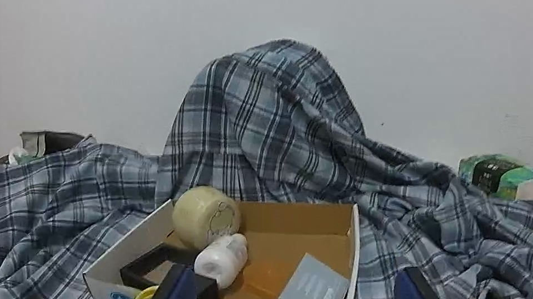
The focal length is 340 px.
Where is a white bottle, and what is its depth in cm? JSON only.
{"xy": [222, 259], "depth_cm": 29.6}
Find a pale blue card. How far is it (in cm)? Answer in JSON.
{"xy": [313, 289], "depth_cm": 26.1}
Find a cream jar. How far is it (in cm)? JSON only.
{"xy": [207, 224], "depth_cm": 34.8}
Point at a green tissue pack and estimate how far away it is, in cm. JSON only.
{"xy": [498, 174], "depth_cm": 43.6}
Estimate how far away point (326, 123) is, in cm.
41.3
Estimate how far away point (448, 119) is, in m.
0.55
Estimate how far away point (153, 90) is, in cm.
58.6
